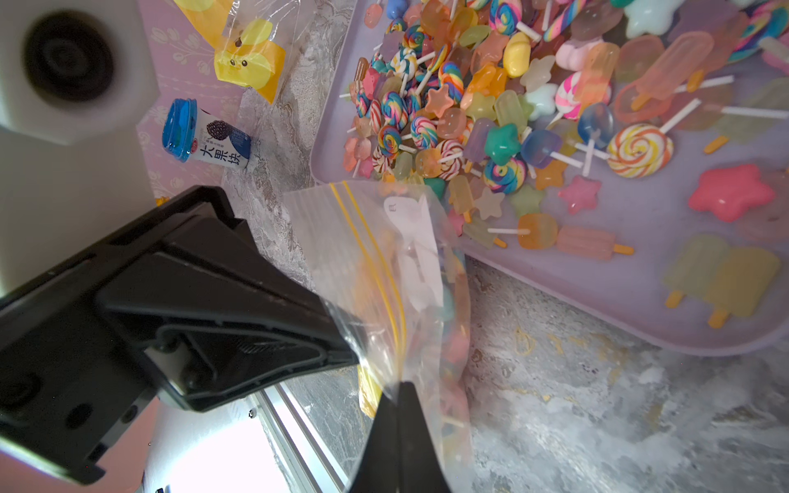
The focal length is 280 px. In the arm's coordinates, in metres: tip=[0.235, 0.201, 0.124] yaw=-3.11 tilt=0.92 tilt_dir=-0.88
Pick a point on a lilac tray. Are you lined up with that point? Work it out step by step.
Lilac tray: at (617, 290)
Where the gripper would land, going straight down: (507, 356)
Error right in the picture ≈ 0.063 m
Error up in the picture ≈ 0.038 m
Picture right, in the arm's axes = (cos(yaw), sin(yaw)) = (cos(-3.11), sin(-3.11)) = (-1.000, -0.032)
Picture up, in the arm's axes = (-sin(yaw), cos(yaw)) = (0.032, -1.000)
Move = error right · picture right + error up · picture up = 0.063 · (-1.000, -0.032) + 0.038 · (0.032, -1.000) = (-0.062, -0.040) m
Target = tip + move = (0.235, 0.201) + (-0.062, -0.040) = (0.173, 0.161) m
Length of the move = √((-0.062)² + (-0.040)²) = 0.074 m
Lined up (within 0.02 m)? 0.074 ≥ 0.02, so no
